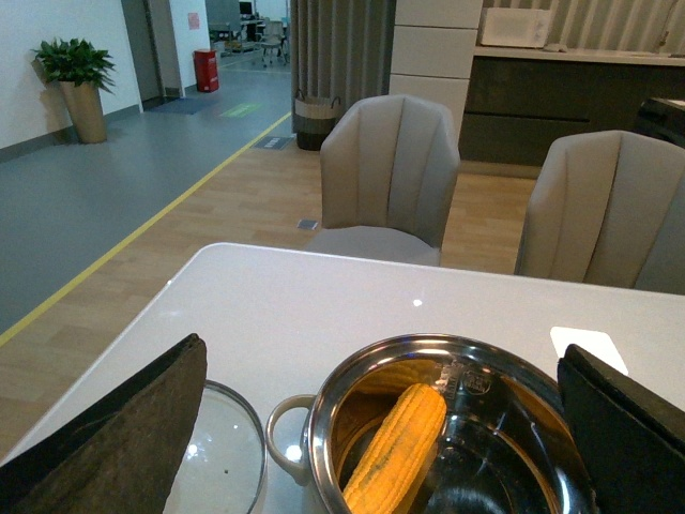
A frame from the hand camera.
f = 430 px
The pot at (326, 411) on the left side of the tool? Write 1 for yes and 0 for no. 1
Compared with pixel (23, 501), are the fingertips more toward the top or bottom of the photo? top
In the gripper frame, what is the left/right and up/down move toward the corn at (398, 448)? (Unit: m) right: 0.04 m and down: 0.25 m
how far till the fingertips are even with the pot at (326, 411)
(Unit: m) 0.17 m
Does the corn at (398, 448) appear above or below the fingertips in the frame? below
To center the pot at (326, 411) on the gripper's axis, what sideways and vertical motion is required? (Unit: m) left: 0.02 m and down: 0.21 m
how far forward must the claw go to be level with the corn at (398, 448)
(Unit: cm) 16 cm
